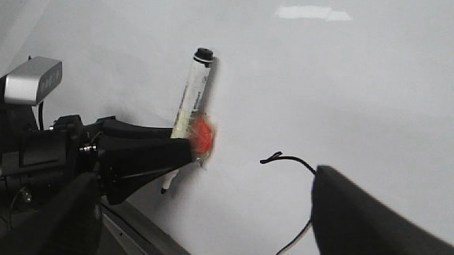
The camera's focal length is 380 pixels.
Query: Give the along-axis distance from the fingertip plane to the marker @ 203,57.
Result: 190 millimetres
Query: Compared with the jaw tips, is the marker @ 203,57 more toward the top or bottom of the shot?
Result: top
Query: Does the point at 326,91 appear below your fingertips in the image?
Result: no
